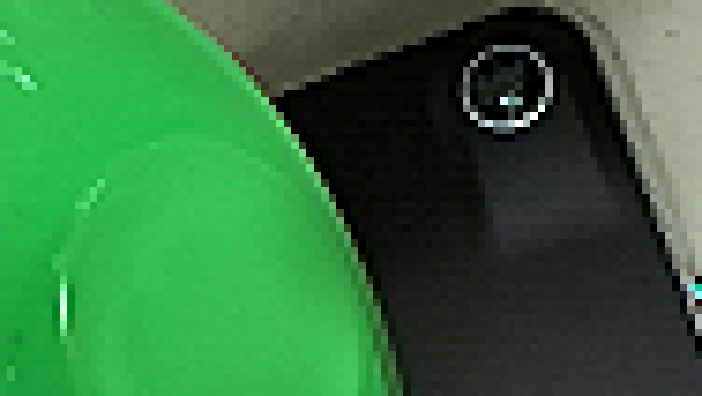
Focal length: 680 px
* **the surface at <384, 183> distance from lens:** 460 mm
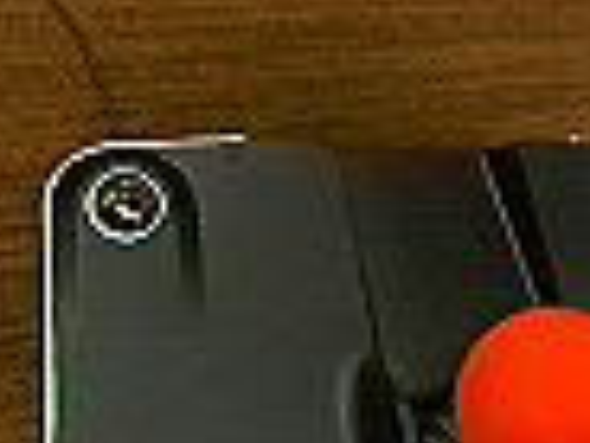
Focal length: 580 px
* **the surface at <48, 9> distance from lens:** 804 mm
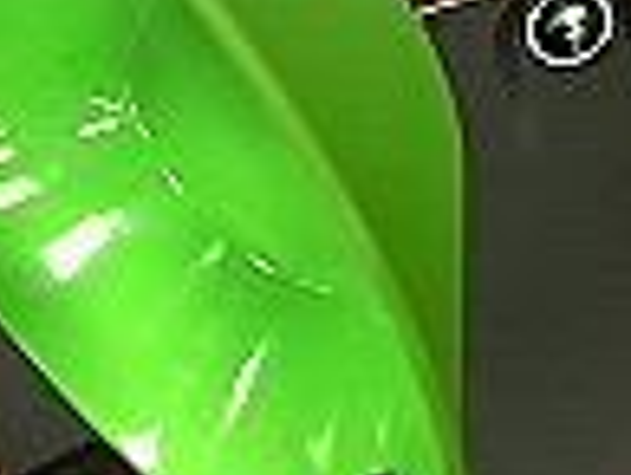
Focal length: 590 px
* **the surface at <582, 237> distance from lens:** 385 mm
